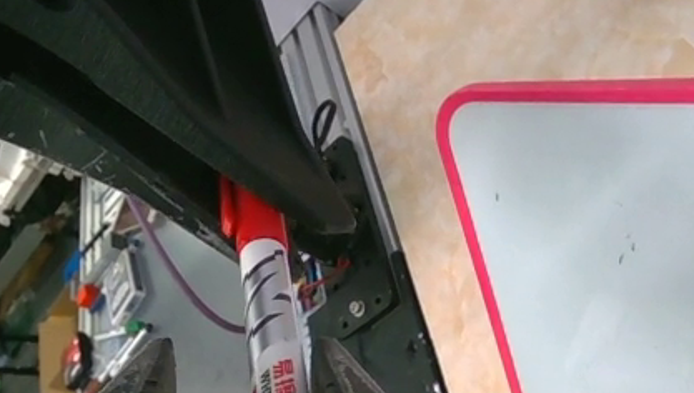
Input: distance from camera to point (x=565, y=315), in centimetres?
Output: Its depth is about 29.6cm.
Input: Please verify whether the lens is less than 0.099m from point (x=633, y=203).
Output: no
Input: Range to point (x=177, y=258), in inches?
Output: 35.2in from the camera.
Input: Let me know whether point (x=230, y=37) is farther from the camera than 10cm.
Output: yes
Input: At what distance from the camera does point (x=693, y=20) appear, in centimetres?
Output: It's roughly 48.9cm from the lens.
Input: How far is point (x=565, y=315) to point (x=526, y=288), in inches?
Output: Looks like 0.7in.
